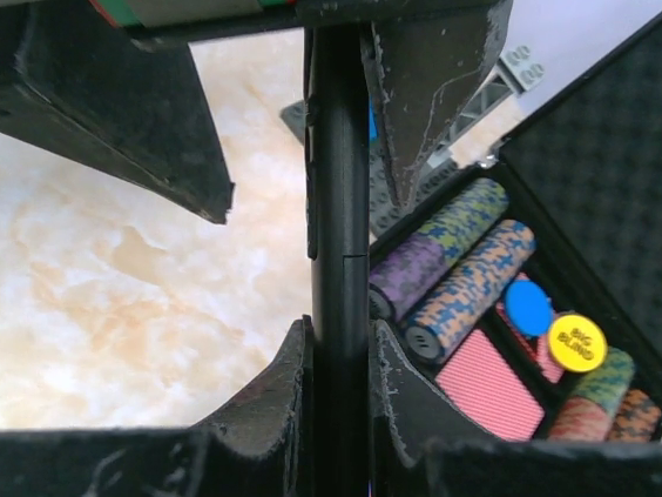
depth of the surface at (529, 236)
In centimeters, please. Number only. 42.9
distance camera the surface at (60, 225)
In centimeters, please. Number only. 31.1
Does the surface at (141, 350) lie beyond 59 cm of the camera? no
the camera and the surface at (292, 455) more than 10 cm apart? no
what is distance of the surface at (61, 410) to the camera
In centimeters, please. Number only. 27.5
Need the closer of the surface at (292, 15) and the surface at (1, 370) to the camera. surface at (292, 15)
